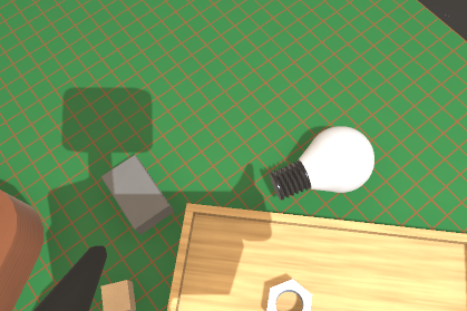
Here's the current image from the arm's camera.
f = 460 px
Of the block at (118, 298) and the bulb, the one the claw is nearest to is the bulb.
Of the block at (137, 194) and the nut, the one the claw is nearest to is the nut.
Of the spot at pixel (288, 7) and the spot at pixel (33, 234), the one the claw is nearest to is the spot at pixel (33, 234).
